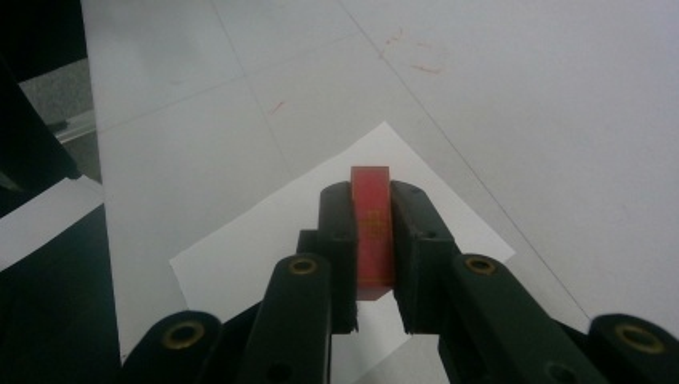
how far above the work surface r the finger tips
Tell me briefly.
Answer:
I'd estimate 6.7 cm.
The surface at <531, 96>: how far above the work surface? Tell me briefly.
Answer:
Its height is 0.0 cm.
